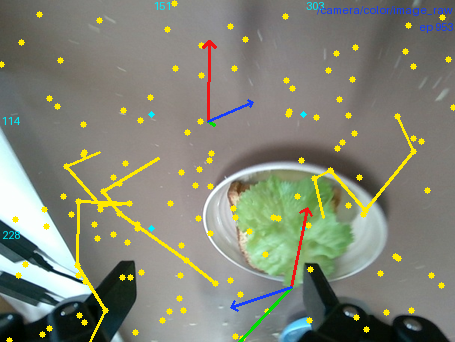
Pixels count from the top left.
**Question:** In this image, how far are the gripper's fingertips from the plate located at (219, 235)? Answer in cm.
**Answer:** 19.1

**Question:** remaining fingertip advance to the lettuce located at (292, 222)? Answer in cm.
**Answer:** 10.6

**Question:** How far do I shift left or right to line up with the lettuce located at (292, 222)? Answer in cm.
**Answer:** 5.9 to the right

